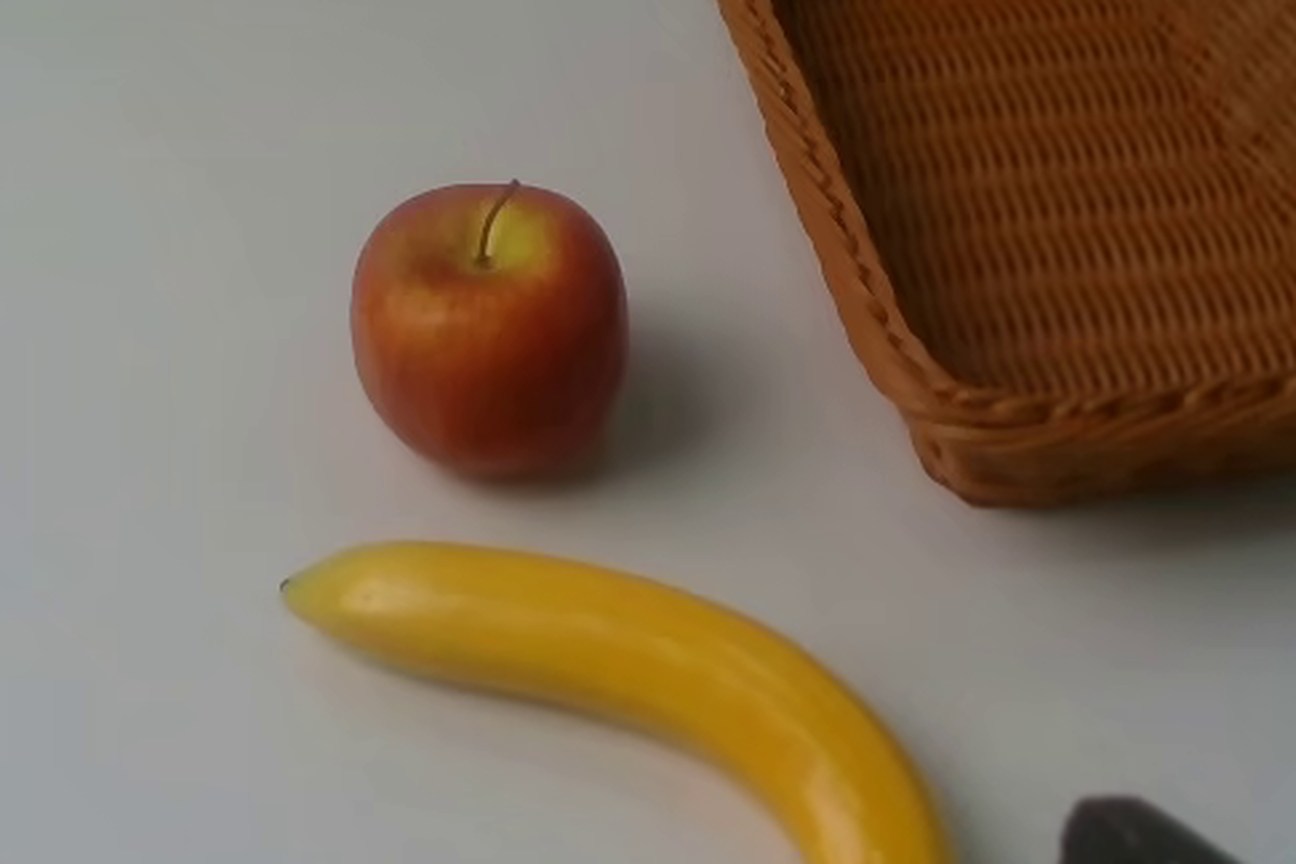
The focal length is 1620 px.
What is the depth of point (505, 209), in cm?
45.3
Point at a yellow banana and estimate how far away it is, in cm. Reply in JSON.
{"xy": [673, 689], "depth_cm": 40.8}
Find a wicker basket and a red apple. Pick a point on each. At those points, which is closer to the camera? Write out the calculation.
Wicker basket: at (1006, 148), depth ~ 54.9 cm
Red apple: at (492, 334), depth ~ 43.0 cm
Depths: 43.0 < 54.9
Closer to the camera: red apple
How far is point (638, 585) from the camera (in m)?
0.425
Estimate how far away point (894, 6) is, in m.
0.600
